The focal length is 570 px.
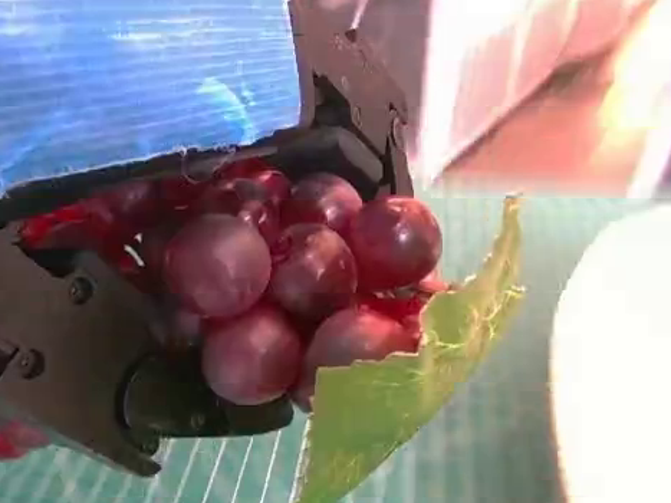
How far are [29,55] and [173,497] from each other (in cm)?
16.8

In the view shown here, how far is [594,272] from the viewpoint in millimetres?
201

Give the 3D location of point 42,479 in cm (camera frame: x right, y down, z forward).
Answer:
(-10.2, 7.9, 18.9)

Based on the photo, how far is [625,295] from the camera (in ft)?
0.70

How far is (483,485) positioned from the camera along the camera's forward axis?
0.631ft

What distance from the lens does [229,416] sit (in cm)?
10.0

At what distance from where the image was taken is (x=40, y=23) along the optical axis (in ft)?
0.18

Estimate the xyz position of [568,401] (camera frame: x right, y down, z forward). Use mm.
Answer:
(63, 41, 156)

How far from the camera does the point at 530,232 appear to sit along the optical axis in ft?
1.04

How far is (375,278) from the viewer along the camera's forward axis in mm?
107

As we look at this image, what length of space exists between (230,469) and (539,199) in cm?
24.5

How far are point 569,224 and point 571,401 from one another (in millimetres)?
188

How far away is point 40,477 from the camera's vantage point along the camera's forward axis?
190 mm
